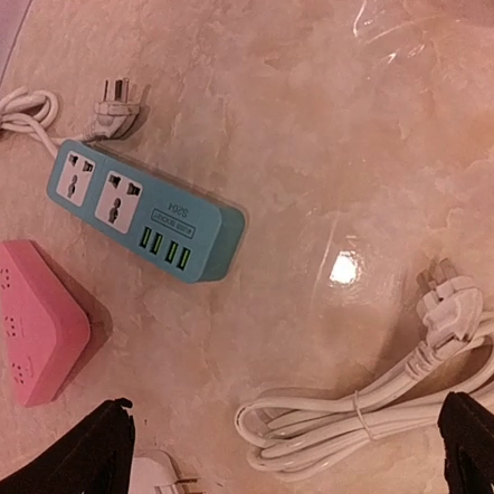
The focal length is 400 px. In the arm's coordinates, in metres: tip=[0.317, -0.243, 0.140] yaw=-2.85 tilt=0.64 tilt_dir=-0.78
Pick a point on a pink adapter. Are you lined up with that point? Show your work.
Pink adapter: pixel (46, 323)
Spot straight below the gripper: (360, 333)
Gap right in the picture ≈ -0.207 m
Gap up in the picture ≈ -0.001 m
Picture right, in the arm's axes = (cos(yaw), sin(yaw)) = (cos(-2.85), sin(-2.85)) = (-0.958, -0.287)
Picture up, in the arm's axes = (-sin(yaw), cos(yaw)) = (0.287, -0.958)
Move = gap right * picture right + gap up * picture up = -0.207 * (-0.958, -0.287) + (-0.001) * (0.287, -0.958) = (0.198, 0.060) m
Goal = tip + move = (0.317, -0.243) + (0.198, 0.060) = (0.515, -0.183) m
Distance to move = sqrt(0.198^2 + 0.060^2) = 0.207 m
Lined up (within 0.02 m)? 0.207 >= 0.02, so no
